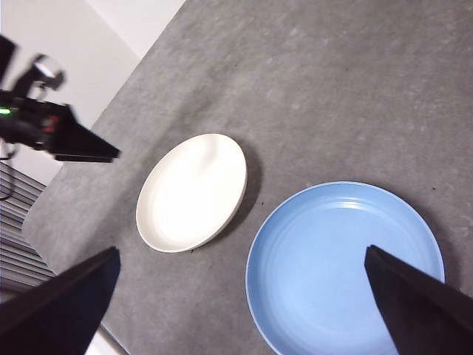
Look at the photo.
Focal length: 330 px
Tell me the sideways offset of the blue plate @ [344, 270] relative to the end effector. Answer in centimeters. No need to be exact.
right: 11
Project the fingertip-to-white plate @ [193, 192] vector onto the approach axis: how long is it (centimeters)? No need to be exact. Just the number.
38
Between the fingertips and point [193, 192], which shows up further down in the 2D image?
the fingertips
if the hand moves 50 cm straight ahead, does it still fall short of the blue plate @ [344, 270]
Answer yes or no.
no
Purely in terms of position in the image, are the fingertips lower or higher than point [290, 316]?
higher
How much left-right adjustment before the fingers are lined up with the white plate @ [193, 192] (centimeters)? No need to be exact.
left: 8
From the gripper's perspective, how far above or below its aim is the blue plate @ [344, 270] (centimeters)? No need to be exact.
down: 15
